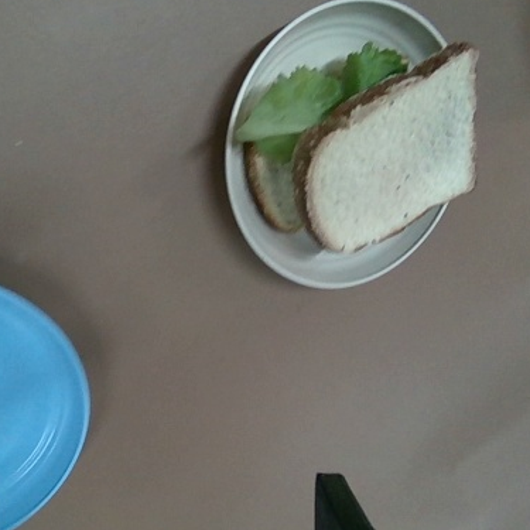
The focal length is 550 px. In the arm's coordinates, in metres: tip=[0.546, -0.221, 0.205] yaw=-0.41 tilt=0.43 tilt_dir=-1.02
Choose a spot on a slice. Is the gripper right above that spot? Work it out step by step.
Slice: at (392, 153)
Going straight down, the gripper lands at: (57, 274)
Error right in the image ≈ 0.211 m
Error up in the image ≈ 0.072 m
Image right, in the arm's axes = (cos(yaw), sin(yaw)) = (cos(-0.41), sin(-0.41)) = (0.917, -0.399)
Image up, in the arm's axes = (-sin(yaw), cos(yaw)) = (0.399, 0.917)
Move = error right × image right + error up × image up = 0.211 × (0.917, -0.399) + 0.072 × (0.399, 0.917) = (0.222, -0.018) m
Target = tip + move = (0.546, -0.221) + (0.222, -0.018) = (0.768, -0.239) m
Length of the move = √(0.222² + (-0.018)²) = 0.223 m
Lined up (within 0.02 m)? 0.223 ≥ 0.02, so no
